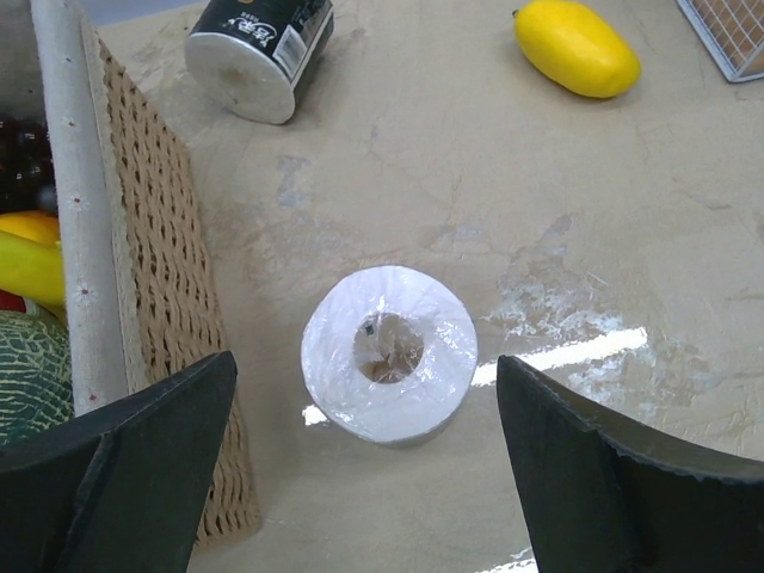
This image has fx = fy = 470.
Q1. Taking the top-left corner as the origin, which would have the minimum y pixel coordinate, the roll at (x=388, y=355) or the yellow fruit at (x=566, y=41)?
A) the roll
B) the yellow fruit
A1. B

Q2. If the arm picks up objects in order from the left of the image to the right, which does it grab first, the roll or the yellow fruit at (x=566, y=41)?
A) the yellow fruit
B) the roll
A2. B

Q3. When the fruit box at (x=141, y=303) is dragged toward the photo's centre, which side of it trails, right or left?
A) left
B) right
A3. A

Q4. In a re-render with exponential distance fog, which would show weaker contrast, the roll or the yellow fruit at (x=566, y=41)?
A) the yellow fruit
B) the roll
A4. A

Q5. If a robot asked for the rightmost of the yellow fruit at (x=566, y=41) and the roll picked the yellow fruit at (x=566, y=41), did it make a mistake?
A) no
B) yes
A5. A

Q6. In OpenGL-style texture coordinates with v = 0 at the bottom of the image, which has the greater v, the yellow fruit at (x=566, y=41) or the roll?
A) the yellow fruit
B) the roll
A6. A

